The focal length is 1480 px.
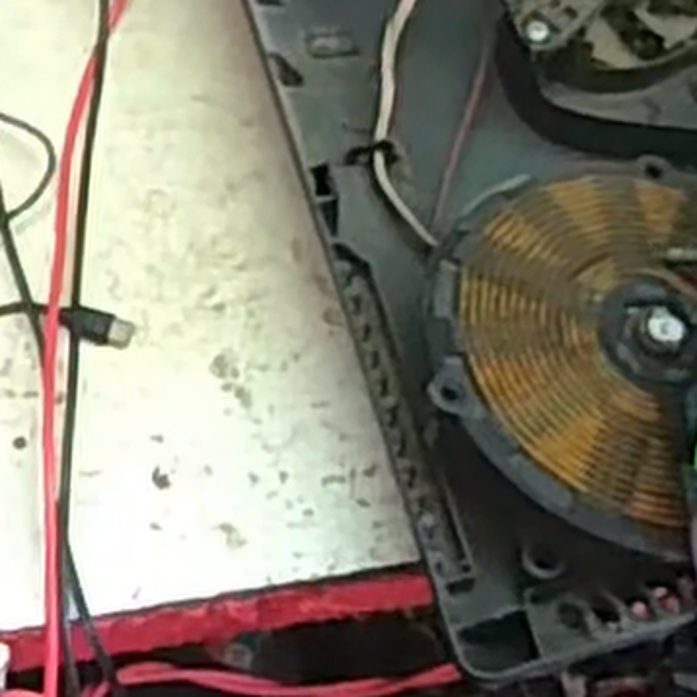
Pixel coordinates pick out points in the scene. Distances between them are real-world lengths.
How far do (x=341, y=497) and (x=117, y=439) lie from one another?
77mm

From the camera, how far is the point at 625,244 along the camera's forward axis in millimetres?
482

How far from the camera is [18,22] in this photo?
1.850 feet

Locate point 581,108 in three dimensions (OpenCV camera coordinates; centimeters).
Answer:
(8.5, -8.8, 54.1)

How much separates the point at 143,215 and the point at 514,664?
214 mm

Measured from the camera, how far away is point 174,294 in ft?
1.694

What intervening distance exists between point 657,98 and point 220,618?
0.246 metres

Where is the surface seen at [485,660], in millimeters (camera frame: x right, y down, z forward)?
(39, 89, 421)

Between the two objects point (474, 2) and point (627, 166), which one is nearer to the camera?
point (627, 166)

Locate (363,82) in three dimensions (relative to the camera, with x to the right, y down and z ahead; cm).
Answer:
(0.5, -9.7, 54.0)

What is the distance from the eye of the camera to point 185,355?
506 mm

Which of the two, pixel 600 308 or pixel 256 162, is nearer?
pixel 600 308

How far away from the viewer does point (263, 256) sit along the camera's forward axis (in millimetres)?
524

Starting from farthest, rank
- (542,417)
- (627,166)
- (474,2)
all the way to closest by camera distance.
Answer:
(474,2) → (627,166) → (542,417)

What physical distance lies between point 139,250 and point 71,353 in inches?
1.93

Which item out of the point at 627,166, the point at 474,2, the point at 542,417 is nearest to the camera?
the point at 542,417

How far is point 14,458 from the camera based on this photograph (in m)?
0.489

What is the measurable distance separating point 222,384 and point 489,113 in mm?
146

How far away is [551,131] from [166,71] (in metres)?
0.147

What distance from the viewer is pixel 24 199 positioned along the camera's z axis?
0.524m

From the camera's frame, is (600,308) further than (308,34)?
No

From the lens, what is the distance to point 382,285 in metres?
0.492

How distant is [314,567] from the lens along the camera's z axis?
1.555 feet
